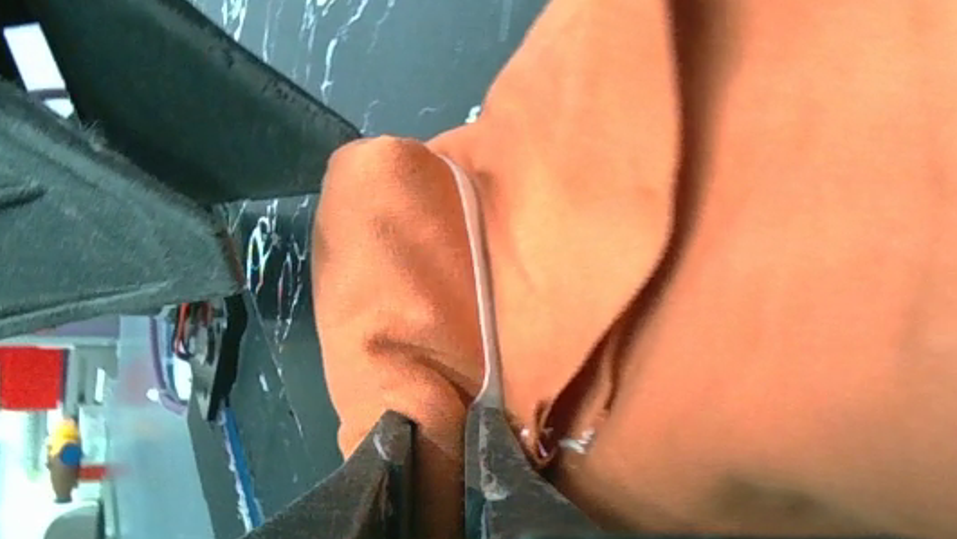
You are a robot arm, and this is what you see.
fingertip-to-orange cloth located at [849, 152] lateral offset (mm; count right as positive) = 51
